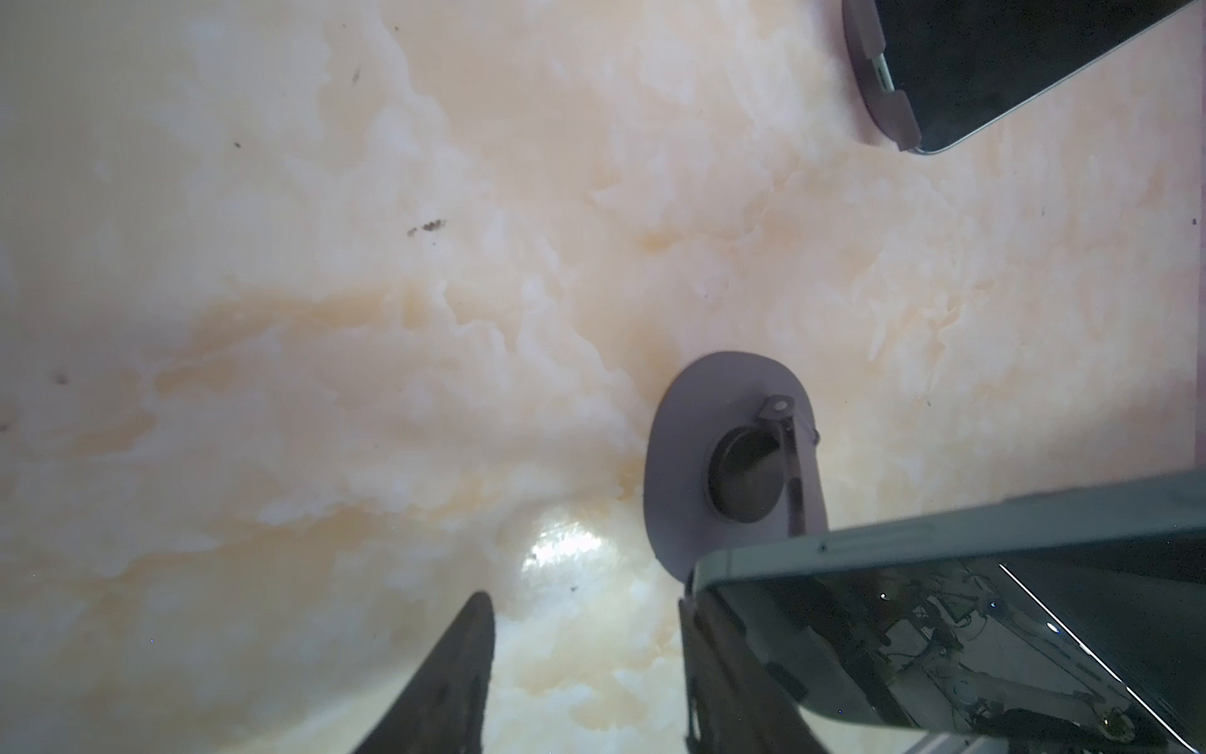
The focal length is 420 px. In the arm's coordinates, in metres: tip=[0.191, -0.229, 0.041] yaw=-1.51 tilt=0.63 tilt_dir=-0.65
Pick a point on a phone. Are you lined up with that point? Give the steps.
Phone: pixel (969, 56)
Going straight down, the gripper lands at: (531, 558)
Gap right in the picture ≈ 0.154 m
Gap up in the picture ≈ 0.160 m
Picture right, in the arm's axes = (cos(yaw), sin(yaw)) = (cos(-1.51), sin(-1.51)) = (0.061, -0.998)
Picture up, in the arm's axes = (-sin(yaw), cos(yaw)) = (0.998, 0.061)
Move = gap right * picture right + gap up * picture up = 0.154 * (0.061, -0.998) + 0.160 * (0.998, 0.061) = (0.169, -0.144) m
Target = tip + move = (0.191, -0.229) + (0.169, -0.144) = (0.360, -0.373) m
Length of the move = sqrt(0.169^2 + (-0.144)^2) = 0.222 m
Lined up (within 0.02 m)? 0.222 >= 0.02, so no
